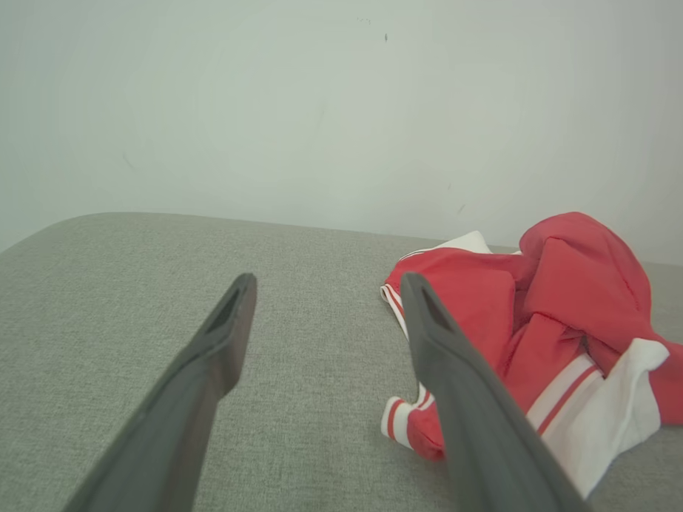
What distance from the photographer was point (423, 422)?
172 millimetres

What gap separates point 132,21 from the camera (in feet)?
1.57

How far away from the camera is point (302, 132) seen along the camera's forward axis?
1.834 ft

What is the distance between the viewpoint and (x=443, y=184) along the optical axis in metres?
0.61

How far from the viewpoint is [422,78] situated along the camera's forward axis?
21.10 inches

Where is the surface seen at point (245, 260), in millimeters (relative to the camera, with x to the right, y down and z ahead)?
(-95, 5, 349)

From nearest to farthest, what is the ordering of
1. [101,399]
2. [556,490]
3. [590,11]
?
[556,490] → [101,399] → [590,11]

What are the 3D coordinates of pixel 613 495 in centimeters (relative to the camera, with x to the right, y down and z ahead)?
(14.8, 13.1, 19.5)

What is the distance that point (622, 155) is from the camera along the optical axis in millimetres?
607

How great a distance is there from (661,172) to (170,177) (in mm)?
839

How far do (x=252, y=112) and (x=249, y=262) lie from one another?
0.997 feet

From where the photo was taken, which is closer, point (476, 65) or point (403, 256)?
point (403, 256)

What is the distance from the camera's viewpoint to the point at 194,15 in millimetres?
481

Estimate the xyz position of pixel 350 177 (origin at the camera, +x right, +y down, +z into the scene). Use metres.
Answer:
(0.014, -0.129, 0.596)

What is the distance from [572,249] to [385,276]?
0.16 m

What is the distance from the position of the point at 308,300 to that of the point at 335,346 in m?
0.06

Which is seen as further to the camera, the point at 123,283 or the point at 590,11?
the point at 590,11

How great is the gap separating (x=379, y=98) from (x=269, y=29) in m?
0.19

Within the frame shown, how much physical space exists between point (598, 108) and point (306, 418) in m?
0.65

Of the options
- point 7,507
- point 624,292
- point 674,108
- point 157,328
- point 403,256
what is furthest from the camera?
point 674,108

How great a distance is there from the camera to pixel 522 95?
1.823 ft

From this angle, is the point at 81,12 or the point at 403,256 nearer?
the point at 403,256

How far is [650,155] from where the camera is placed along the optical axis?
61.0 cm
